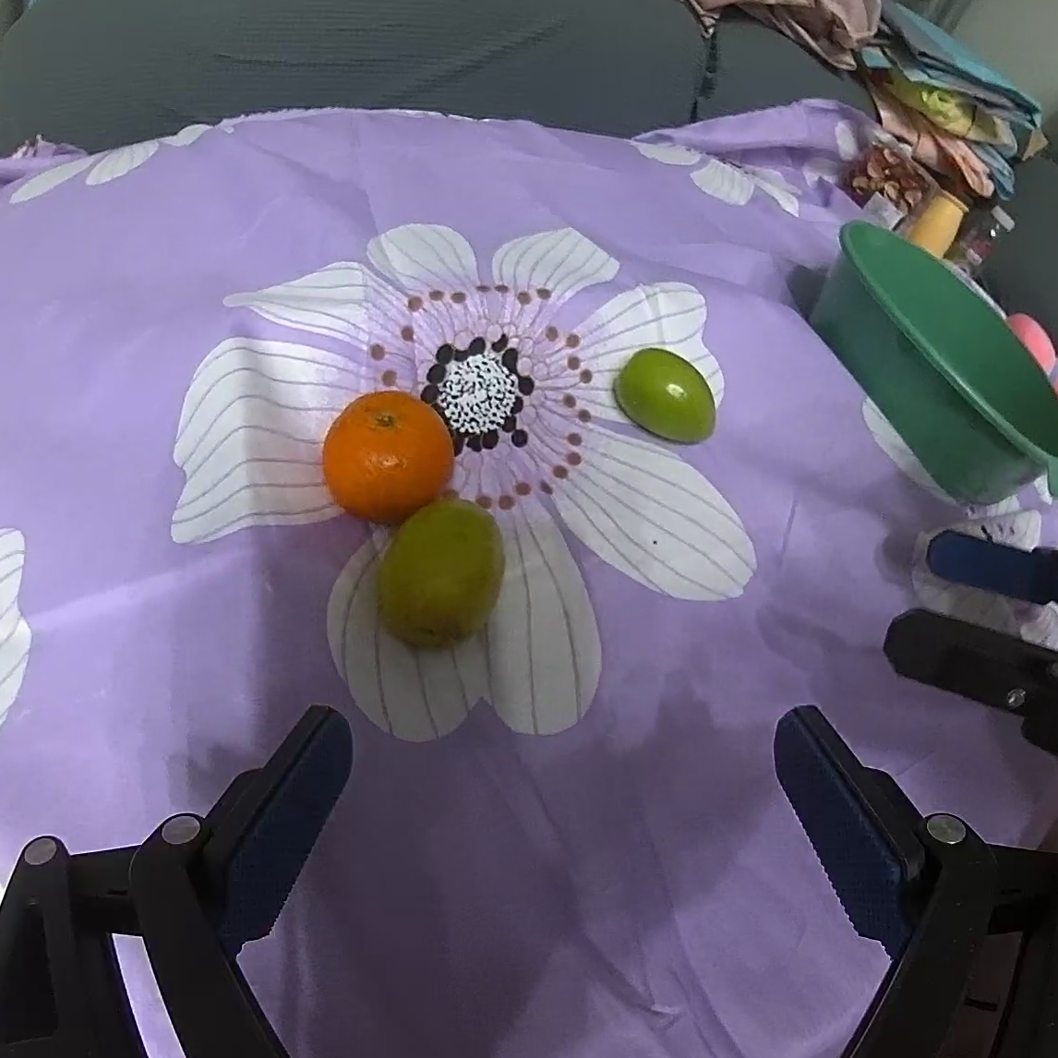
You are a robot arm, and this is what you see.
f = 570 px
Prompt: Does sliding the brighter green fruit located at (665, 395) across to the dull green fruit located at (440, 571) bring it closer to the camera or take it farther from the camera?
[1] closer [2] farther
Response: [1]

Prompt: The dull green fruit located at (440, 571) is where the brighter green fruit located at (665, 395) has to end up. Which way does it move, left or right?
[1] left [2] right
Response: [1]

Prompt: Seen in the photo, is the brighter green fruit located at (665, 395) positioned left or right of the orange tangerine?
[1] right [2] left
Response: [1]

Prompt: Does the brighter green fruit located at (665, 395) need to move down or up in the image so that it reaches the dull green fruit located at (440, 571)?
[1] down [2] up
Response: [1]

